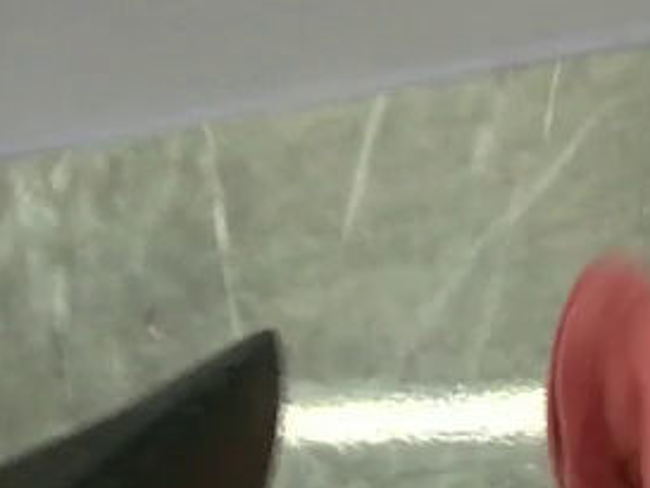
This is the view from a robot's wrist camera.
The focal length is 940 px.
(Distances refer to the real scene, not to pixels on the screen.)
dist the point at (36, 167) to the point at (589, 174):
11.5 inches
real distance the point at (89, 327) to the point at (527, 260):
8.9 inches
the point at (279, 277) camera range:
16.8 inches
